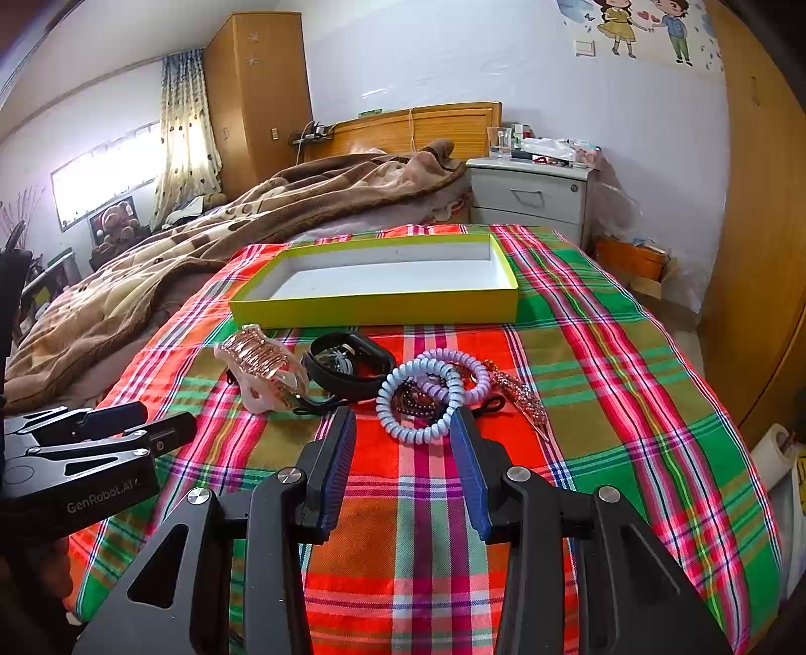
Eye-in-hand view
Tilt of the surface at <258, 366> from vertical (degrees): 79°
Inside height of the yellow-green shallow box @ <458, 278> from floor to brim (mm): 29 millimeters
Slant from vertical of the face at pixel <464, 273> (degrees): 89°
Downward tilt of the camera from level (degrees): 34°
